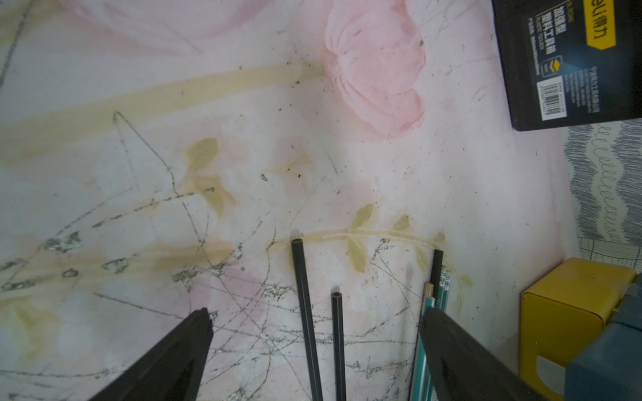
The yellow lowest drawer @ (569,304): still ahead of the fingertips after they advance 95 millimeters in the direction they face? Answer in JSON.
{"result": true}
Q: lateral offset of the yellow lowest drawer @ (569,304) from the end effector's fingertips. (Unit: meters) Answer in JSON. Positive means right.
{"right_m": 0.314}
